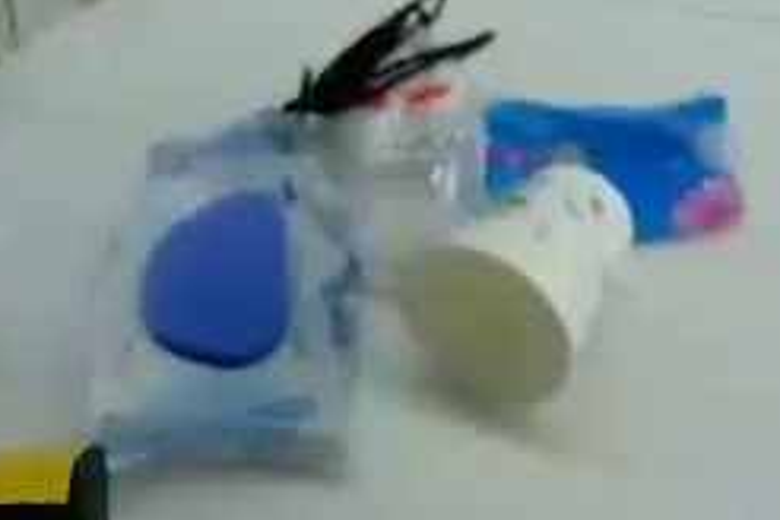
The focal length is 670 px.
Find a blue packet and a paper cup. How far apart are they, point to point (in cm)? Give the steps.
Blue packet: pixel (233, 277), depth ~ 28.9 cm
Paper cup: pixel (499, 299), depth ~ 21.4 cm
Gap in the image plane ~ 12.1 cm
Depth gap = 28.9 - 21.4 = 7.5 cm
Straight-line distance = sqrt(gap in the image plane**2 + depth gap**2) = sqrt(12.1**2 + 7.5**2) = 14.2 cm
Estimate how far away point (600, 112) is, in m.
0.341
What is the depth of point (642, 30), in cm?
49.1
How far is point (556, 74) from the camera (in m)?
0.439
